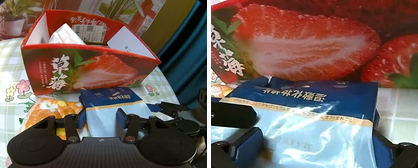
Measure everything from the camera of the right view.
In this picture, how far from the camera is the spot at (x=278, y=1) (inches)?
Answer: Close to 6.8in.
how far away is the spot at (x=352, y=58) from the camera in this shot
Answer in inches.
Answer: 8.0in from the camera.
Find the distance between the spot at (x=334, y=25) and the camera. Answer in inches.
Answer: The depth is 7.0in.
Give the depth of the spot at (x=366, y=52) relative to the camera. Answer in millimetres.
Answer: The camera is 191mm from the spot at (x=366, y=52).
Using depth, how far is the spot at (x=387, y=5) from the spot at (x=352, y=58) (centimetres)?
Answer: About 6.8cm, straight-line.
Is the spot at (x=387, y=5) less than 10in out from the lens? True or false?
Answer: true
